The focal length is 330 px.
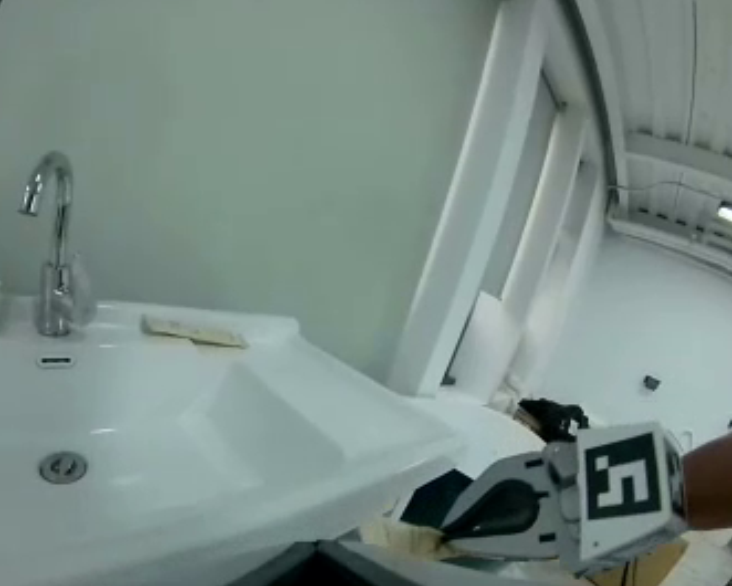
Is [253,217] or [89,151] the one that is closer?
[89,151]

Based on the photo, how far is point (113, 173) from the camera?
565 mm

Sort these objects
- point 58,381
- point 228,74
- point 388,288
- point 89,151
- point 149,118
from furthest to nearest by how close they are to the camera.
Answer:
1. point 388,288
2. point 228,74
3. point 149,118
4. point 89,151
5. point 58,381

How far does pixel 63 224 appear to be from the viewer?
35.9cm

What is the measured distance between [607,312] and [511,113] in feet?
10.921

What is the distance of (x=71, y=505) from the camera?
0.808 feet

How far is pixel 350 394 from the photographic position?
0.559 m

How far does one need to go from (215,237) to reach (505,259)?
6.444ft

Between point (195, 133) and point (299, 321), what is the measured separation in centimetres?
61.1

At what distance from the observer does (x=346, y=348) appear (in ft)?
4.146

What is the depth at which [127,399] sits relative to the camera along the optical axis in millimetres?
418

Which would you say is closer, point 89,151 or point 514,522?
point 514,522

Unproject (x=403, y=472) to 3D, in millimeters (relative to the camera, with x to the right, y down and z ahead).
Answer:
(49, 204, 351)

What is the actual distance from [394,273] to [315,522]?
1.165m

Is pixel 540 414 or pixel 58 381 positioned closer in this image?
pixel 58 381

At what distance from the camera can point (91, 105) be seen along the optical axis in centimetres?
50.2

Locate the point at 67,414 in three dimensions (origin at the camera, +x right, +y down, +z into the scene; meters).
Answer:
(-0.431, 0.157, 0.343)

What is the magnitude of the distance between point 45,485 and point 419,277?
144.1 cm

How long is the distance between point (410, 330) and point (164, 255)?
1104mm

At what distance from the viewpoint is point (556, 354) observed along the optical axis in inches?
153.77

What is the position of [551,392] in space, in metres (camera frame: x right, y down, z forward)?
(2.342, 1.128, 3.858)

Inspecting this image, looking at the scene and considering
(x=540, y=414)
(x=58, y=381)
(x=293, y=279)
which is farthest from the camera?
(x=540, y=414)

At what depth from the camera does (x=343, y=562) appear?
0.072 metres
